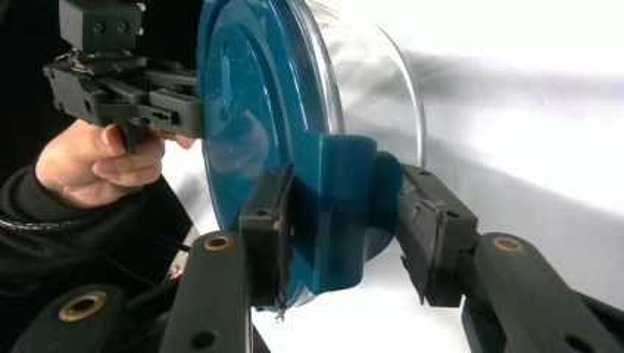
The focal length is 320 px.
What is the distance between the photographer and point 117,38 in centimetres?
23.7

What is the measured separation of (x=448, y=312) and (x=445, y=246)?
0.286 feet

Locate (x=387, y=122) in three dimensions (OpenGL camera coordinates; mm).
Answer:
(48, 34, -203)

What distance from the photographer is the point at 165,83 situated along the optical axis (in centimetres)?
24.2

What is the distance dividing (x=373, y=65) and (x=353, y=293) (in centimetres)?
15.7

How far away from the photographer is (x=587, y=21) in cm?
14.0

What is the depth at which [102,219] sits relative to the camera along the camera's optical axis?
319 mm

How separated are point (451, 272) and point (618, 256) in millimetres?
80

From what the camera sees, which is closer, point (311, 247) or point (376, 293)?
point (311, 247)

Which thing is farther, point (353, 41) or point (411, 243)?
point (353, 41)

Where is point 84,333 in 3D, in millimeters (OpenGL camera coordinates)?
(-33, -23, -46)

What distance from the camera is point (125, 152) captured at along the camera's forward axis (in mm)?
241

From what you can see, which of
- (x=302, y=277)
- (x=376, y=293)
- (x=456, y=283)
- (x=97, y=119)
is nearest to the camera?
(x=456, y=283)

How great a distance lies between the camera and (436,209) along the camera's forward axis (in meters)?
0.074

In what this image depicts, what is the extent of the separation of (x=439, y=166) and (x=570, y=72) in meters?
0.067

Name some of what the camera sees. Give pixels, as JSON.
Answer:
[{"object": "lid", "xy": [243, 111]}]

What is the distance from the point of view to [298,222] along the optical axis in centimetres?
9.3

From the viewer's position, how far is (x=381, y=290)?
167 millimetres
